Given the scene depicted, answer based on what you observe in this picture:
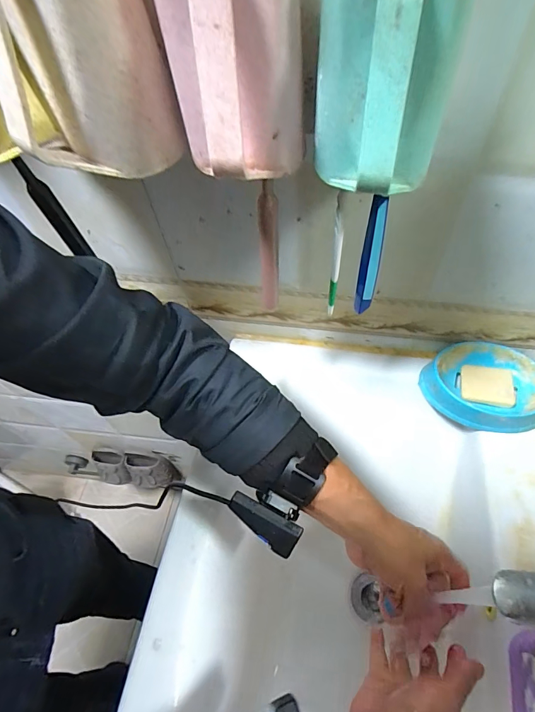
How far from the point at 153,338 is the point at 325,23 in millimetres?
204

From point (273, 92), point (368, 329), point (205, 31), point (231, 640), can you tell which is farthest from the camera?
point (368, 329)

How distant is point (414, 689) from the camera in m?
0.269

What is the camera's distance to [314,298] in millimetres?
473

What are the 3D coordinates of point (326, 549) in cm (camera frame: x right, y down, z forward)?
(8.4, 26.9, 49.8)

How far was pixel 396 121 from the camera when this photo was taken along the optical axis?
0.180 m

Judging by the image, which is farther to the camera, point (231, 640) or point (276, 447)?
point (231, 640)

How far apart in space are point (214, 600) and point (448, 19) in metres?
0.464

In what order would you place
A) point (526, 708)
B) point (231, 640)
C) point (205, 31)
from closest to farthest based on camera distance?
point (205, 31)
point (526, 708)
point (231, 640)

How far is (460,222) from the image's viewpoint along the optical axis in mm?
363

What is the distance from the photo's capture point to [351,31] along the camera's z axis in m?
0.186

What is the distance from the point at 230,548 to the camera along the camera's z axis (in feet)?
1.353

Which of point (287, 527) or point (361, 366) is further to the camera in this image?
point (361, 366)

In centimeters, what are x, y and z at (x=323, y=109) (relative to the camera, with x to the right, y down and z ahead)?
(3.3, -13.1, 21.9)

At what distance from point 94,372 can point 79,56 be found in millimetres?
168

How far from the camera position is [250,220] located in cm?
40.1

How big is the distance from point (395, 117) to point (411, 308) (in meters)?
0.308

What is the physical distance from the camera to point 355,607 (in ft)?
1.517

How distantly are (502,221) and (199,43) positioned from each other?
0.300m

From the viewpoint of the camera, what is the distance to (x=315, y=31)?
232 mm

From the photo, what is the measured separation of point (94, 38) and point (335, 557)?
0.541 metres

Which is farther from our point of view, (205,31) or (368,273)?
(368,273)

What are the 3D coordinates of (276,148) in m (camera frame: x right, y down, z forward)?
(0.008, -0.117, 0.234)
